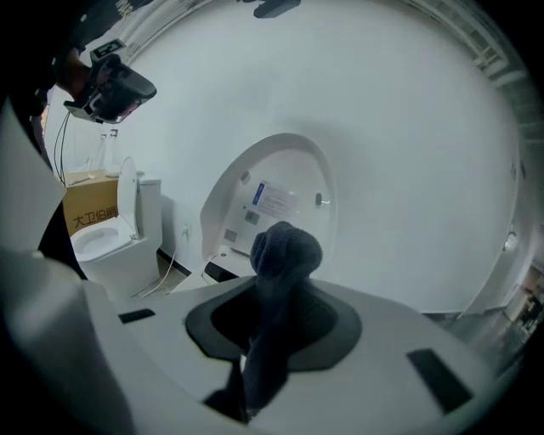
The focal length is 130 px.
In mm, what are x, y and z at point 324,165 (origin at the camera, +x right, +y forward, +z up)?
(149, 355, 143)

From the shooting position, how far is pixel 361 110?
0.338 metres

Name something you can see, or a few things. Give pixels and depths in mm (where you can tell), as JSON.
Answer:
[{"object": "cloth", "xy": [285, 251]}, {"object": "lid", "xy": [273, 196], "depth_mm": 420}]

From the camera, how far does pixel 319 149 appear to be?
1.141 feet

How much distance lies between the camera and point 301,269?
93mm

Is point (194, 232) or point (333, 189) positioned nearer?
point (333, 189)

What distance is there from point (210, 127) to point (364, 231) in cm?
77.7

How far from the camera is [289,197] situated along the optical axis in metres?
0.408

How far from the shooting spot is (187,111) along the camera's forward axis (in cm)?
50.9

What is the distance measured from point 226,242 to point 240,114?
1.713 ft

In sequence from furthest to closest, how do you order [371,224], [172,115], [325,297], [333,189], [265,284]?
[172,115], [371,224], [333,189], [265,284], [325,297]

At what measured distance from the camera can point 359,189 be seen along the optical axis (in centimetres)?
39.6

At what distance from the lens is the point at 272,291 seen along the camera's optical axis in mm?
87

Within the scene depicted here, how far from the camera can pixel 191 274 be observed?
387mm

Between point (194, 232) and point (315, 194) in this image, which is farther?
point (194, 232)

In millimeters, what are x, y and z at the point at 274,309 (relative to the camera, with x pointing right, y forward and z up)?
(1, 87, -76)

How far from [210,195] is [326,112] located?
499mm

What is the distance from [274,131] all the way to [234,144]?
0.171 m
